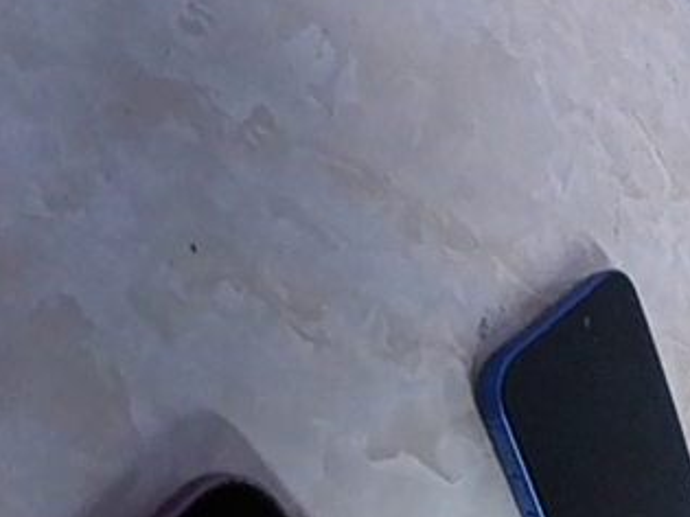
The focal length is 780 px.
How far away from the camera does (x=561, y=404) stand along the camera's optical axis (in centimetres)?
20.1

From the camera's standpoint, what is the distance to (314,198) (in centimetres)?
17.9

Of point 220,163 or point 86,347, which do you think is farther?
point 220,163

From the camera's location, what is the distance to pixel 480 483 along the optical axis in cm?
19.3

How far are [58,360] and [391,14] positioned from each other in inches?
5.05

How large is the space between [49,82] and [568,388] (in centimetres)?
15.1

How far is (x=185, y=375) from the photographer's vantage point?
0.502 ft

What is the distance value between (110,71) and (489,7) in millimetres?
128

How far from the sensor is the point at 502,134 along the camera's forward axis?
22.2 centimetres

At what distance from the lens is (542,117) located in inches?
9.23

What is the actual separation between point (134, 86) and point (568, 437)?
0.142 meters

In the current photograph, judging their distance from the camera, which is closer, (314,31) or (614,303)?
(314,31)

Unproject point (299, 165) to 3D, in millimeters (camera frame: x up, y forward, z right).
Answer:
(22, 178, -11)

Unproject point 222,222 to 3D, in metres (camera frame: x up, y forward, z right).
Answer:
(0.008, 0.165, -0.026)

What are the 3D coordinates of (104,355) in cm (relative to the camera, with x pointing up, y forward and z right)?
(-1.9, 14.4, -4.6)

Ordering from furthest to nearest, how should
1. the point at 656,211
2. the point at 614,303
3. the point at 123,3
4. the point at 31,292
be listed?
1. the point at 656,211
2. the point at 614,303
3. the point at 123,3
4. the point at 31,292

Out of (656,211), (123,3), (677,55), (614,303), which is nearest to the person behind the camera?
(123,3)

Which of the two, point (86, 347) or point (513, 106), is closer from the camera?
point (86, 347)

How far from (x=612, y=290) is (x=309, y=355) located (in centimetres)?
10.1

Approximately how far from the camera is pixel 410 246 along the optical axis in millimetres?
193

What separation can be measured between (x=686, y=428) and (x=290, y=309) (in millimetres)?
165

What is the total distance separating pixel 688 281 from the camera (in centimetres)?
26.9

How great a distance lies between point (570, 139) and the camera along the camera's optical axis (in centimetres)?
24.1
